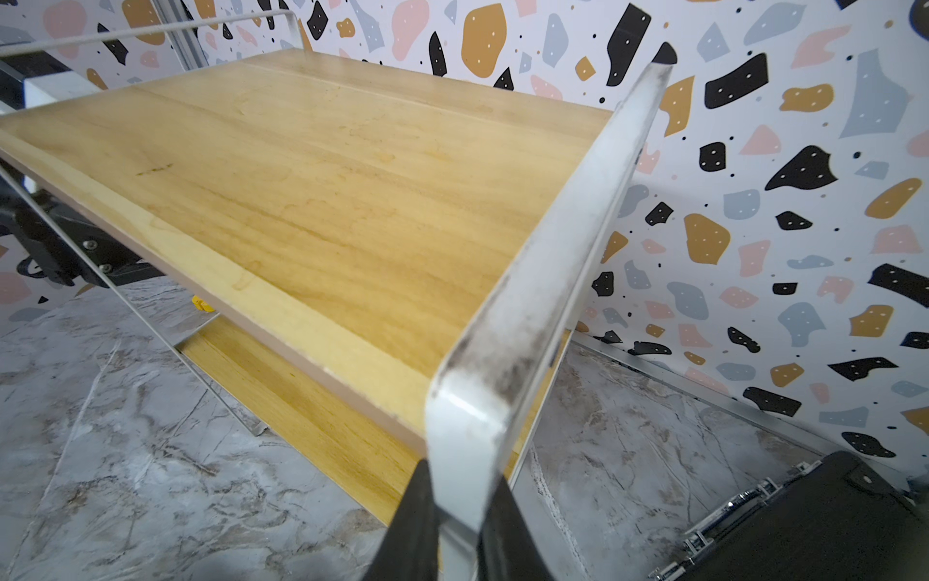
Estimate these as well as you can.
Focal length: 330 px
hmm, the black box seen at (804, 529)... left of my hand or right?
right

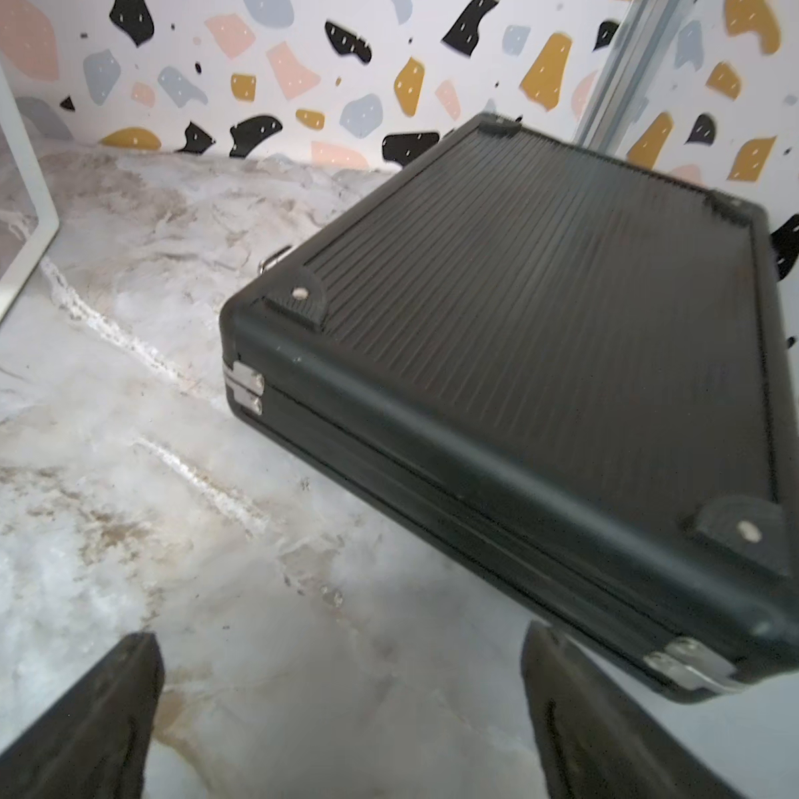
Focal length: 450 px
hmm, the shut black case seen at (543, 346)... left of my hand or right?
right

